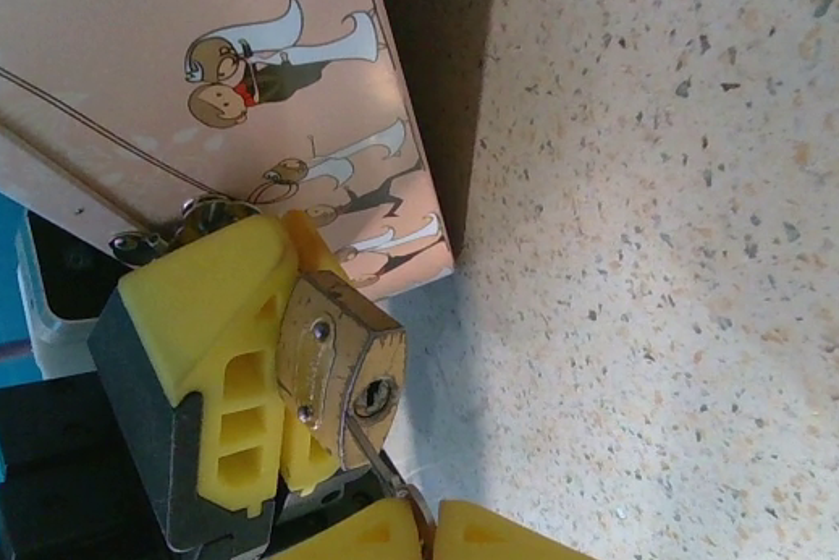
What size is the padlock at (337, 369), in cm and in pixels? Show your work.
True span ≈ 2.8 cm
Endpoints: (315, 437), (362, 296)
Apparent span = √((362 - 315)² + (437 - 296)²) = 149 px
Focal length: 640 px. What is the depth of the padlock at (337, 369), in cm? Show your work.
Depth = focal length × true span / apparent span = 640 × 2.8 / 149 = 12.0 cm
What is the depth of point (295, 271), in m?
0.12
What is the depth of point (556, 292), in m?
0.20
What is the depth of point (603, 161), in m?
0.16
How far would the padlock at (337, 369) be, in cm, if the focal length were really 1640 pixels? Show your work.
Depth = focal length × true span / apparent span = 1640 × 2.8 / 149 = 30.8 cm
